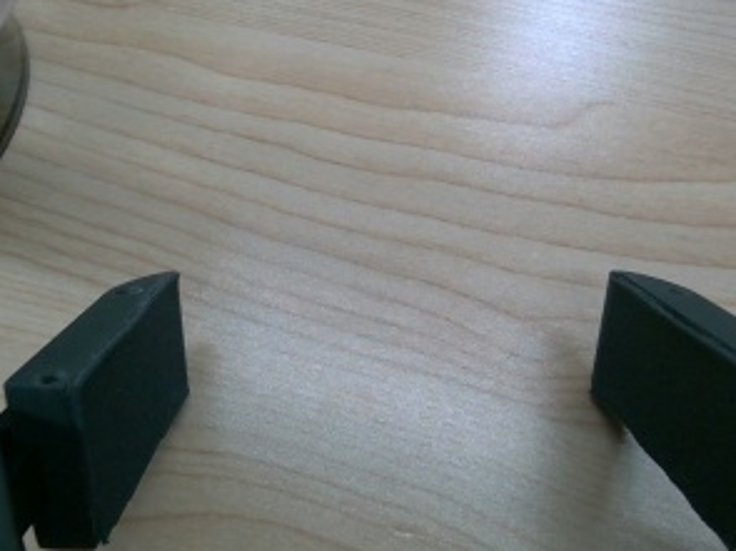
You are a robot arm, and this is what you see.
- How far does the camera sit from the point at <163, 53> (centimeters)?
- approx. 14.7 centimeters
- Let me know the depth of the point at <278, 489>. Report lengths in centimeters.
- approx. 9.4 centimeters
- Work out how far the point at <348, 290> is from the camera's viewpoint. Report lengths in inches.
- approx. 4.4 inches
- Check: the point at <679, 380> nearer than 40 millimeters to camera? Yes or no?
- no
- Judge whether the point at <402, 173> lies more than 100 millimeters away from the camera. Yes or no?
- yes
